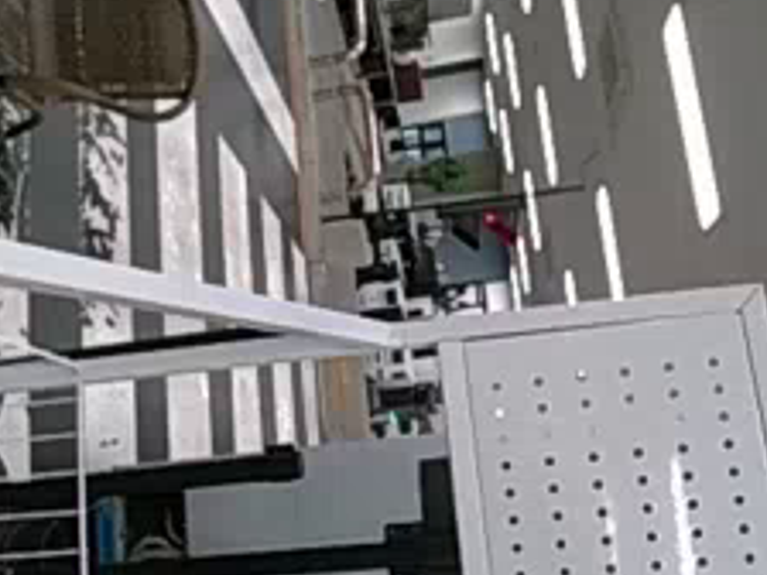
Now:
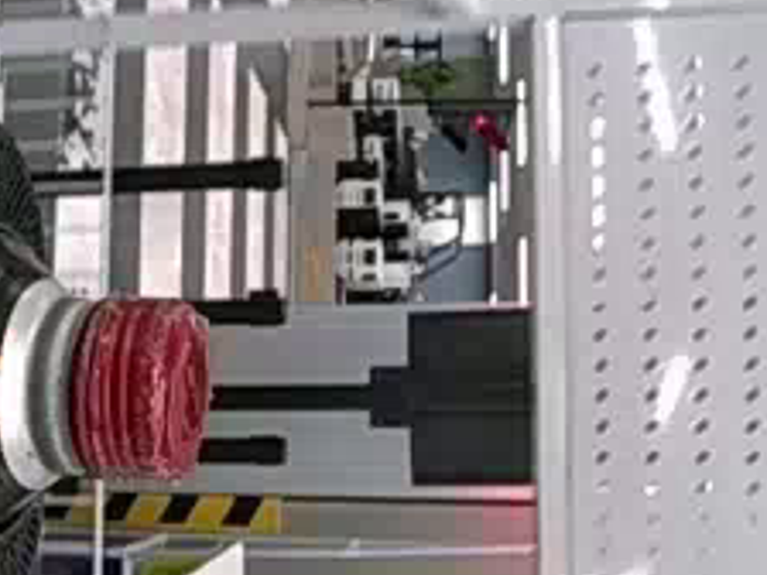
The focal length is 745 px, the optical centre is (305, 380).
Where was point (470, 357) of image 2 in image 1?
hidden
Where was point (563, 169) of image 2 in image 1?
[476, 475]
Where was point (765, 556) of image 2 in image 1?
out of view
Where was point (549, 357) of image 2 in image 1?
out of view
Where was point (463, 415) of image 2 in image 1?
hidden
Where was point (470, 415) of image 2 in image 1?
hidden
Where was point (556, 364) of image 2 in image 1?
out of view
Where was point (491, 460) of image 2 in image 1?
out of view
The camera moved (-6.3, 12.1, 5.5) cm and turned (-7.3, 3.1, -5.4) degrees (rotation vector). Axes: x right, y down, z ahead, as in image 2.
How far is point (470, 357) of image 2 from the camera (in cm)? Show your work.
Match in image 1: hidden, so can't triangulate
Depth ≈ 138.3 cm
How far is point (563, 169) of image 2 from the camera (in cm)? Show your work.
Match in image 1: (476, 475)
Lens distortion: small
Without the rotation = (476, 475) rotated by (7.3, -3.1, 5.4) degrees = (428, 393)
Parallax in y = 393 - 169 = 224 px
Pixels from centre = 393 - 380 = 13 px
Depth = (focal length * move down - pixels from centre * move ahead) / parallax = (745 * 12.1 - 13 * 5.5) / 224 = (9014.5 - 71.5) / 224 = 8943 / 224 = 39.9 cm
